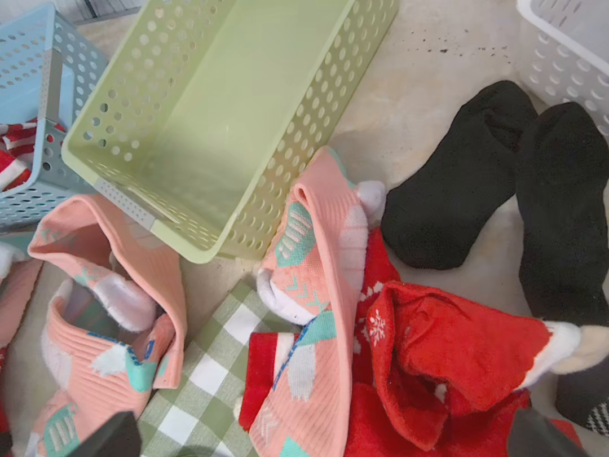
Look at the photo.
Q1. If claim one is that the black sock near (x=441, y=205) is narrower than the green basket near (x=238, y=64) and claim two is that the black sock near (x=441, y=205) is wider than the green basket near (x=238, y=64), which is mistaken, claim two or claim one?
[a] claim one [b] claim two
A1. [b]

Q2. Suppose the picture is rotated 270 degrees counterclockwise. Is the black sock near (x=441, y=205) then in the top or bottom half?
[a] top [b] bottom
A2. [b]

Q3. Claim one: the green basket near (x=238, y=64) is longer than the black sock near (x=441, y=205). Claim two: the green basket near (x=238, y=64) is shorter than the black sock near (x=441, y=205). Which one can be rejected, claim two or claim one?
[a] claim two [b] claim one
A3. [a]

